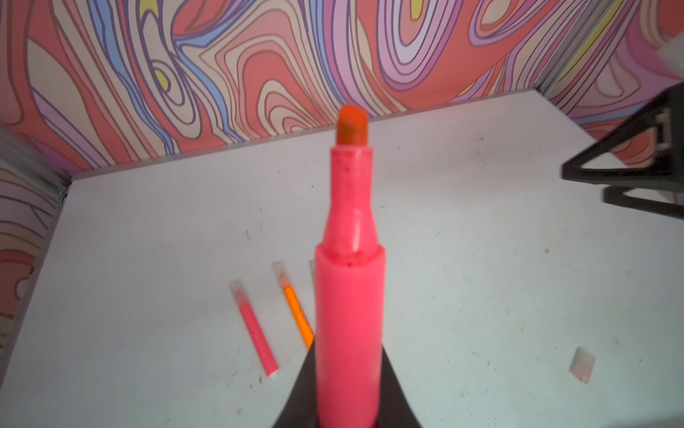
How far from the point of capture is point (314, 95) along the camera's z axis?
52.4 centimetres

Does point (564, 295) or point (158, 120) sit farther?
point (158, 120)

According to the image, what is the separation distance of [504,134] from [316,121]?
1.468ft

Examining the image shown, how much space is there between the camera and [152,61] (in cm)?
39.5

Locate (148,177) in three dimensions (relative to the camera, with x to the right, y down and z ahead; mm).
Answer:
(-384, -59, 467)

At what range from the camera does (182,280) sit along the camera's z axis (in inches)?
14.38

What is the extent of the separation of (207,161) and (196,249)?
189 mm

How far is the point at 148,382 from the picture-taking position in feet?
0.98

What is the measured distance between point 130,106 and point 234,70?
19.4cm

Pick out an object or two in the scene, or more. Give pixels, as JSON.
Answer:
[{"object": "uncapped pink pen", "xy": [349, 296]}]

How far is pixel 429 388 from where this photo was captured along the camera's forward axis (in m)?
0.30

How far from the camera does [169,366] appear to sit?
0.31 metres

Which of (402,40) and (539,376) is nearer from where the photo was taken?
(539,376)

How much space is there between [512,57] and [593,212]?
40.0 cm

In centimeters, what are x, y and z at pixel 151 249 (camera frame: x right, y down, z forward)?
(-31.5, 6.0, 39.0)

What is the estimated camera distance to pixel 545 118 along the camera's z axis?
59.9cm

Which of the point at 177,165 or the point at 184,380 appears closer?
the point at 184,380

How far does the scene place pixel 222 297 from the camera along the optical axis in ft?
1.16
